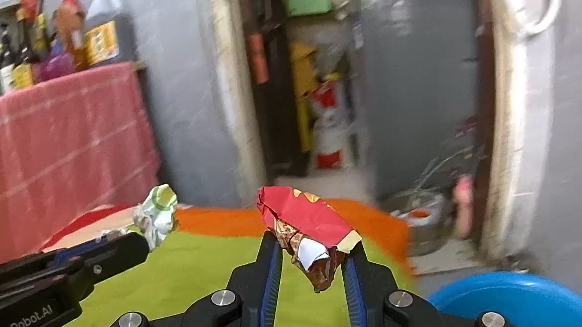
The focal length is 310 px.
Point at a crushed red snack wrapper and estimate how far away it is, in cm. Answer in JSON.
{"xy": [297, 215], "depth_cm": 11.5}
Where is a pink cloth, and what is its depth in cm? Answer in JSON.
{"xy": [54, 150], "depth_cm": 40.3}
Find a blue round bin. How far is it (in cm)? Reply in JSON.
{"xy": [520, 304], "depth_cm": 30.1}
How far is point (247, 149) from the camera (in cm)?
78.6
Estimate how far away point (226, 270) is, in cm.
28.8
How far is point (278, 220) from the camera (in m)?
0.116
